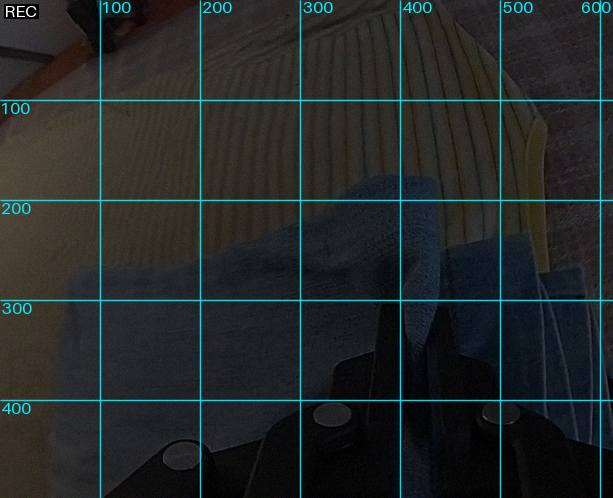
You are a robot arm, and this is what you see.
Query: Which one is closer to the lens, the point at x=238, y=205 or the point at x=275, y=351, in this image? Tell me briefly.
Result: the point at x=275, y=351
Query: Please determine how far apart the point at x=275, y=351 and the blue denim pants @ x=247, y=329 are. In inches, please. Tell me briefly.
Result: roughly 0.6 inches
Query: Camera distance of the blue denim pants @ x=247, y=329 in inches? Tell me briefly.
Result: It's about 6.8 inches away.
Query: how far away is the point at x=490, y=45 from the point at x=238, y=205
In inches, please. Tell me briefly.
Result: Around 6.8 inches.
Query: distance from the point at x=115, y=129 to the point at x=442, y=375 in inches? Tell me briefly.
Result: About 14.1 inches.
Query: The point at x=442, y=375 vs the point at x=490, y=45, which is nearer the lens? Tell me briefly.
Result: That's the point at x=442, y=375.
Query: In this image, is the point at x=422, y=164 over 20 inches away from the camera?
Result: No.
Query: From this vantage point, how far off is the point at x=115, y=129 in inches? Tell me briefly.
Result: Looks like 14.5 inches.
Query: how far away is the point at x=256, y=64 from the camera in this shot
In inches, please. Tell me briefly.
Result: Maybe 12.4 inches.
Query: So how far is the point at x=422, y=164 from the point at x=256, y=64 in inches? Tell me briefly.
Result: Just about 6.0 inches.
